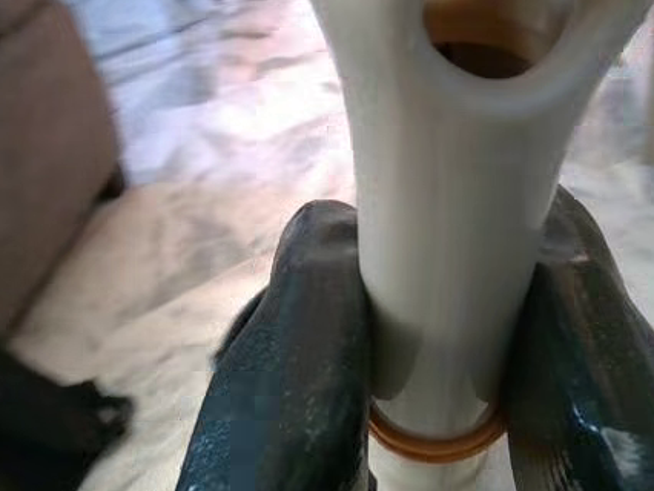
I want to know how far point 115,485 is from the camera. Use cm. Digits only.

98.4

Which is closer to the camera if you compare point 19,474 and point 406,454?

point 406,454

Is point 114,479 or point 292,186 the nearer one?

point 114,479

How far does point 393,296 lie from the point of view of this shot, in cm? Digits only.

7.1

